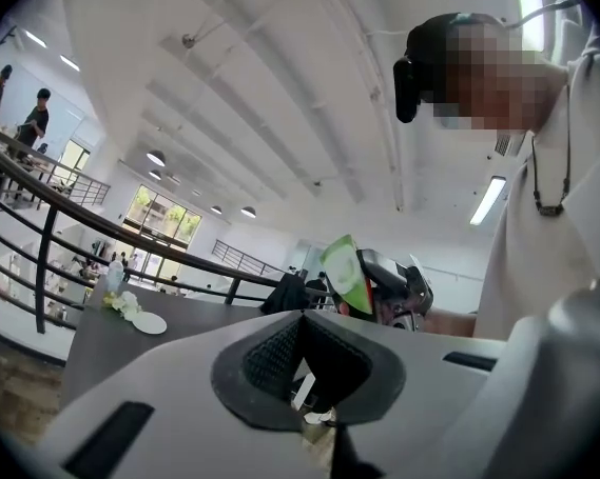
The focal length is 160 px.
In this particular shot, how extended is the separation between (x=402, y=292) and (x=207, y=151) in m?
5.73

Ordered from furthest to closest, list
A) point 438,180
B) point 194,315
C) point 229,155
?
point 229,155
point 438,180
point 194,315

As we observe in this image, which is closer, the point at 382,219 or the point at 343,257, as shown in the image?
the point at 343,257

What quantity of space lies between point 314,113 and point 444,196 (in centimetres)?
295.2

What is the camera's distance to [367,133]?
2190mm

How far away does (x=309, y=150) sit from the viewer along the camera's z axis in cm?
325.2

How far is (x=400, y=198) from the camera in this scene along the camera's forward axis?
2.99m

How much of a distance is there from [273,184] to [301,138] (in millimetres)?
2390

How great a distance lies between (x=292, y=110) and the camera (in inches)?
91.59

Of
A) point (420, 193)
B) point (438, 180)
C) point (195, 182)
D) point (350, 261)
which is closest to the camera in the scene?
point (350, 261)

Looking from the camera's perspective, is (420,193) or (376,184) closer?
(420,193)

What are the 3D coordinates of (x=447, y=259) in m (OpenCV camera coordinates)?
(3.178, 0.475, 2.711)

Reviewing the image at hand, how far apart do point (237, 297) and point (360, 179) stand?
3.45 m

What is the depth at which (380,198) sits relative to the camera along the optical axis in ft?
12.39

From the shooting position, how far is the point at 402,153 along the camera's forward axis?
206.3 centimetres

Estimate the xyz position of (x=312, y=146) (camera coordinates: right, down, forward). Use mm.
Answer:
(267, -1989, 3104)

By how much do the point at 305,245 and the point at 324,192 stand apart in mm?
2201

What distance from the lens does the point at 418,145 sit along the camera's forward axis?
186.4cm

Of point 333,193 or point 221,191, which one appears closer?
point 333,193

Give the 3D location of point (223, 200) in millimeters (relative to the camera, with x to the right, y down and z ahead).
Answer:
(-3469, -1731, 6681)

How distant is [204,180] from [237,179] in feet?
5.75

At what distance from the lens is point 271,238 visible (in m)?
6.02

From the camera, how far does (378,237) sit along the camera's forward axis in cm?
379.3
